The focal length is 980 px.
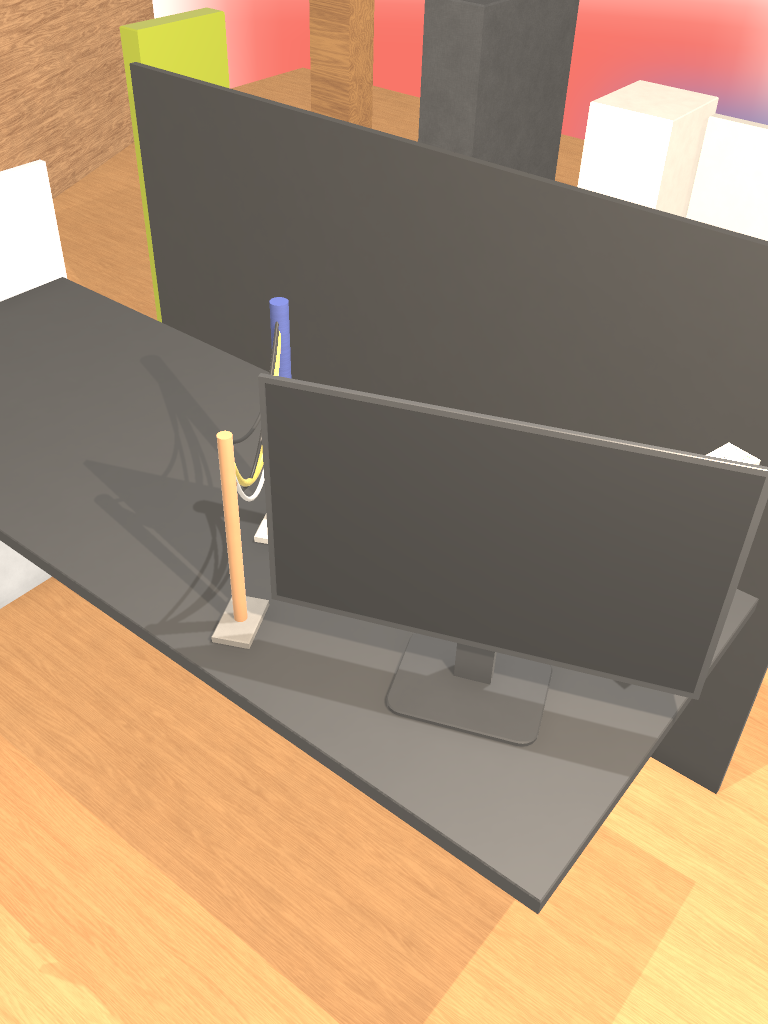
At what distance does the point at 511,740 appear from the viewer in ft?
4.45

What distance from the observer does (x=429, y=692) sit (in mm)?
1418

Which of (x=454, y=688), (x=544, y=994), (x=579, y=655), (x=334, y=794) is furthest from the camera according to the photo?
(x=334, y=794)

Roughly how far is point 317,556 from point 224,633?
0.758ft

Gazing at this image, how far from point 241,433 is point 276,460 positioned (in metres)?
0.68

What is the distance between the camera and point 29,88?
4705 millimetres

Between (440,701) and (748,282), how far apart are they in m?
0.90

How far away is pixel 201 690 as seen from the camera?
2.53 metres

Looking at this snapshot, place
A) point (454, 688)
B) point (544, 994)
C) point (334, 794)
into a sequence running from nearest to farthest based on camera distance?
1. point (454, 688)
2. point (544, 994)
3. point (334, 794)

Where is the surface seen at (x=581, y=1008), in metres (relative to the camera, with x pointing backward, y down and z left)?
(-1.929, 0.974, -0.388)

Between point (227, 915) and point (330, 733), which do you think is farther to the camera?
point (227, 915)

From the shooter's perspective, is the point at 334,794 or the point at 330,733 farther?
the point at 334,794

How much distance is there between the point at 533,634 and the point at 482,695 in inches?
5.60

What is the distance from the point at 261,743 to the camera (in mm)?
2408

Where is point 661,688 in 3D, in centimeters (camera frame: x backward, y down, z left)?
(-132.5, 23.8, -37.4)

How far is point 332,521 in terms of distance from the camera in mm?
1318

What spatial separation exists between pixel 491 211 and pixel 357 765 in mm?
1141

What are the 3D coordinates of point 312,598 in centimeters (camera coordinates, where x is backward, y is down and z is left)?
(-142.0, 12.5, 10.3)

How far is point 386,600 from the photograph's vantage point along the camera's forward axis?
137.8cm

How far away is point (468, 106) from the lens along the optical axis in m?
2.40

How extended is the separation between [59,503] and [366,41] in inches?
68.00

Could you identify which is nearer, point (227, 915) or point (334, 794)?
point (227, 915)

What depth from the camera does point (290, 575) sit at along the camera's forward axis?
1405mm
